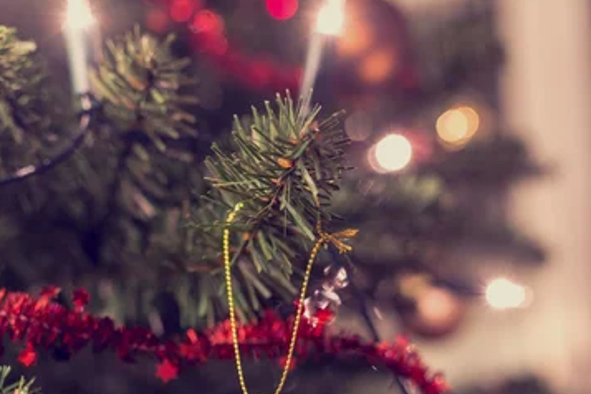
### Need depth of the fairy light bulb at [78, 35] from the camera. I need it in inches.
16.9

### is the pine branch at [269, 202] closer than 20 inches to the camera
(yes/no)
yes

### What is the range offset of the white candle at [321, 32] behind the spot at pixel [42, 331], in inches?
2.7

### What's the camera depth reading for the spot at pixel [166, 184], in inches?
18.3

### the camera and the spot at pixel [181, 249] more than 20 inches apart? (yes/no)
no

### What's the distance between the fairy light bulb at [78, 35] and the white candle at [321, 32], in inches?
3.7

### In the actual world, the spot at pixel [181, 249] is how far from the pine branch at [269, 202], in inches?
3.1

